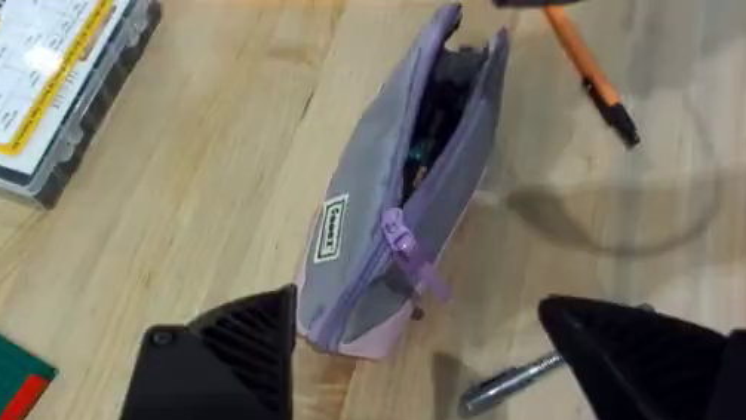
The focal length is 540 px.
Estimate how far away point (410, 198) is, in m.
0.29
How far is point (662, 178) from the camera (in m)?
0.40
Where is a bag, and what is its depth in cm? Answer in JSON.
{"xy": [432, 116], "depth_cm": 37.2}
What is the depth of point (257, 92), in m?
0.42
